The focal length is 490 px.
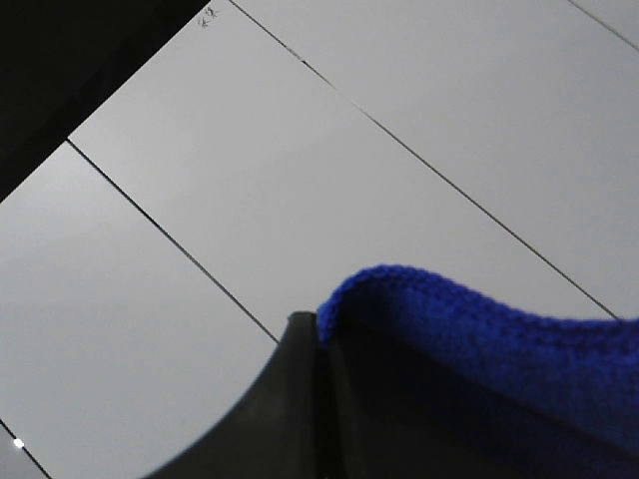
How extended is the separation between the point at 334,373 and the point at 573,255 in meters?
0.843

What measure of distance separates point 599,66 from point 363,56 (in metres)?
0.420

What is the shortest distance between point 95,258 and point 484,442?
82.1 centimetres

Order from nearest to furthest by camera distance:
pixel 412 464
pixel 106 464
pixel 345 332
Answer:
pixel 412 464, pixel 345 332, pixel 106 464

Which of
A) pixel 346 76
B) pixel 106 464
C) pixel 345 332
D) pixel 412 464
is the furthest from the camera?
pixel 346 76

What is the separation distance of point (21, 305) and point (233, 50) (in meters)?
0.576

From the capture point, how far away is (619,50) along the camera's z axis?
89.5cm

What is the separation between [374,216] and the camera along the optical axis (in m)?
0.851

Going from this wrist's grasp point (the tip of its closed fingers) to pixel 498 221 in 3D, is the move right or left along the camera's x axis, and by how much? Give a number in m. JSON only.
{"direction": "right", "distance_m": 0.308}

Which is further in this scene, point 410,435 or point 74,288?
point 74,288

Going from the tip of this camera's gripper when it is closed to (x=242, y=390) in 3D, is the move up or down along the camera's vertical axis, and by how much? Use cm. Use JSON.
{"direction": "down", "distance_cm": 24.5}

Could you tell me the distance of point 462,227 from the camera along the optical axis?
2.756 ft

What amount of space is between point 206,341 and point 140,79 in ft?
1.605

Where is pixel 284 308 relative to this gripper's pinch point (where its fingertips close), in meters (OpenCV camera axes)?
(-0.056, 0.120, 0.699)

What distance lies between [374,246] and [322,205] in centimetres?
11.6

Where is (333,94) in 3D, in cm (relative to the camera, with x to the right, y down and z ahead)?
(3.0, -22.6, 90.1)

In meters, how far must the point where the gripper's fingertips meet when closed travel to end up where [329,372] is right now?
0.025

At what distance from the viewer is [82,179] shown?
34.12 inches

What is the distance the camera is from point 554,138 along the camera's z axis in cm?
86.6

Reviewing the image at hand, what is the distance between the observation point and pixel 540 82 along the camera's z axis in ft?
2.918

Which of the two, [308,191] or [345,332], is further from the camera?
[308,191]

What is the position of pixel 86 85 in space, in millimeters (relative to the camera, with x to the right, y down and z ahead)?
(-692, -397, 1489)

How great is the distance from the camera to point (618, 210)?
832 mm

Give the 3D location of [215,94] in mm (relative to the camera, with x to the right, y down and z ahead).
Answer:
(-187, -226, 904)

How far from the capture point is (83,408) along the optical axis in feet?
2.590

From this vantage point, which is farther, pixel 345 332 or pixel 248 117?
pixel 248 117

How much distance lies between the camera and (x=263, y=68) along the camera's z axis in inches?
36.06
